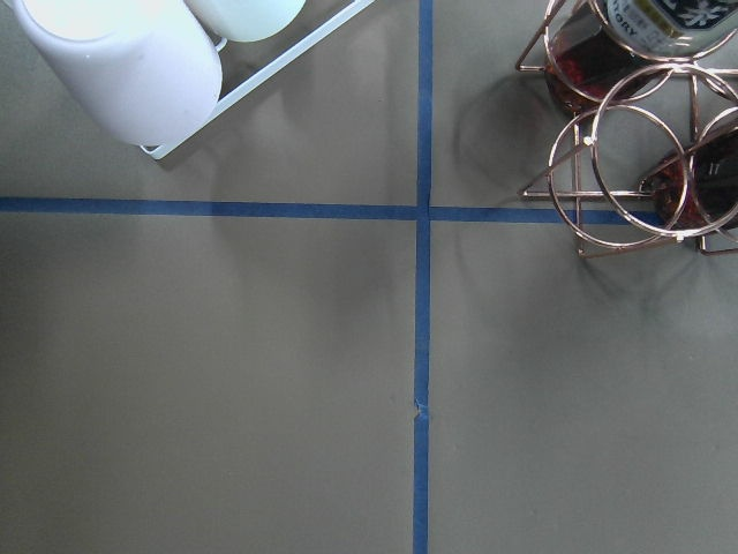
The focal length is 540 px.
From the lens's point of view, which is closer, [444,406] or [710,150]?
[710,150]

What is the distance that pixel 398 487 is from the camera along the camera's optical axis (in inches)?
14.27

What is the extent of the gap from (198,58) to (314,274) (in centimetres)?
15.8

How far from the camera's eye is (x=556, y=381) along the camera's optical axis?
37.0 cm

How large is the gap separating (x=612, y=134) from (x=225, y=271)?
0.289 meters

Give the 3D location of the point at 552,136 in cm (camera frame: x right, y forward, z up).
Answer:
(12.9, 37.9, 10.1)

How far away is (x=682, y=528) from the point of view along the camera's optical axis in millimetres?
367

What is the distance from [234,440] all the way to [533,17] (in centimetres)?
36.1

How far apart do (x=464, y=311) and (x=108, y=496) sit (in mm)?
269

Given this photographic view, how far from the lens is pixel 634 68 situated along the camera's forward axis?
29.0 centimetres

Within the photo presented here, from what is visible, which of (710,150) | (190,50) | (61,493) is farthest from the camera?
(61,493)

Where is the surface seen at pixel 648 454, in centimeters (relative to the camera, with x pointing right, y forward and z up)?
(19.3, 36.9, -12.0)

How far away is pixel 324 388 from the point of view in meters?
0.364

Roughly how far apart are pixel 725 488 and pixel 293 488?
0.299 m

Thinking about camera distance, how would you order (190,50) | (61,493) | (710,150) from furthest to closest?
(61,493) → (710,150) → (190,50)

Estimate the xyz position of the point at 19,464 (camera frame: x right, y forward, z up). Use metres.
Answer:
(-0.233, 0.355, -0.123)

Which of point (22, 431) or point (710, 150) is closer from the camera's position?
point (710, 150)

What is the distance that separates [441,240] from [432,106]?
0.095m

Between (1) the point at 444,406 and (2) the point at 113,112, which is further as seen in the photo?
(1) the point at 444,406

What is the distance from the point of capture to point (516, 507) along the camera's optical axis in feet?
1.196

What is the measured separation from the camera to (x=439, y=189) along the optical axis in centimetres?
37.4

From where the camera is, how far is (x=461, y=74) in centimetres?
37.9

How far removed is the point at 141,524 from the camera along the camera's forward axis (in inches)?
14.01
